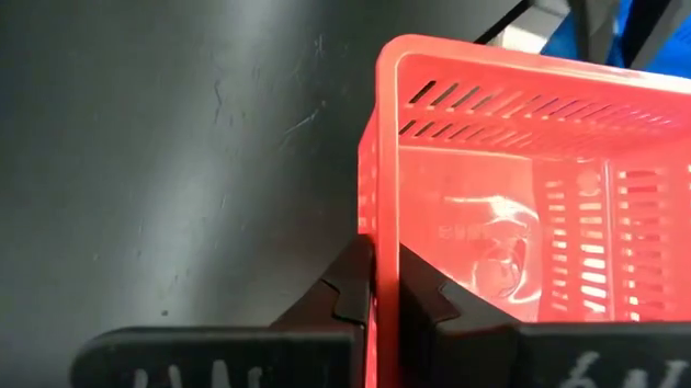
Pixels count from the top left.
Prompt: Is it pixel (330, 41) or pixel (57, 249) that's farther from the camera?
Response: Pixel (330, 41)

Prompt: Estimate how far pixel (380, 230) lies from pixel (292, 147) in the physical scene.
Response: Approximately 12 in

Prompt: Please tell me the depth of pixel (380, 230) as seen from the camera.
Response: Approximately 3 in

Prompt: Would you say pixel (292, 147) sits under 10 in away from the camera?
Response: No

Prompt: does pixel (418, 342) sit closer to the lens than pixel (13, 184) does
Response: Yes

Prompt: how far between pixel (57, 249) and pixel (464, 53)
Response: Approximately 14 in

